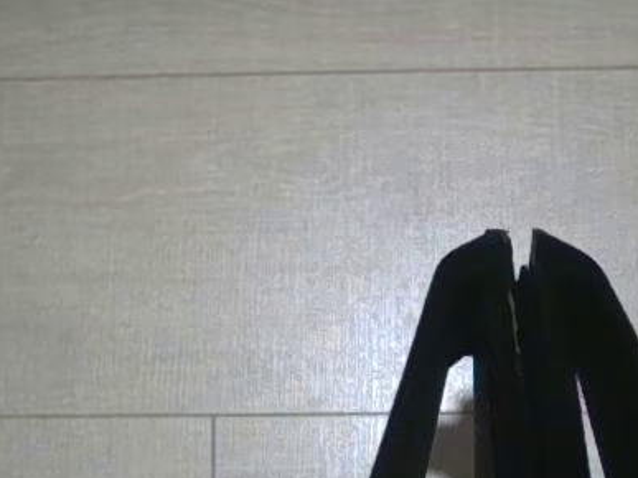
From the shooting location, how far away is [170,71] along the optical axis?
2.115 ft

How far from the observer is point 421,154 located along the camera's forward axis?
2.029 feet

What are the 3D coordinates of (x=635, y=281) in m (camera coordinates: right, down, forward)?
(0.180, 0.023, 0.593)

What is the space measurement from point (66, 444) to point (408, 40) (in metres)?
0.30

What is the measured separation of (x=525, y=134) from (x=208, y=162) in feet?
0.60

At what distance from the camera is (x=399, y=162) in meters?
0.62

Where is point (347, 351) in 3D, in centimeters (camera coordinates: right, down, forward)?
(1.7, 6.4, 60.4)

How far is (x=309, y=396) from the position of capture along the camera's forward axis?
0.60 metres

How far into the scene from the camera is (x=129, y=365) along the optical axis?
2.028 ft

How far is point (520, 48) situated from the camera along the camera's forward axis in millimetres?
622

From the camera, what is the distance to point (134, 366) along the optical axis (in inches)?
24.32

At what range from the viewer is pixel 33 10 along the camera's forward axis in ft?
2.17

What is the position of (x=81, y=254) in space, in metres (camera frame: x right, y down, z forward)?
(-0.135, 0.009, 0.633)

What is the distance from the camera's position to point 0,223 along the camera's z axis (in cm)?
64.2
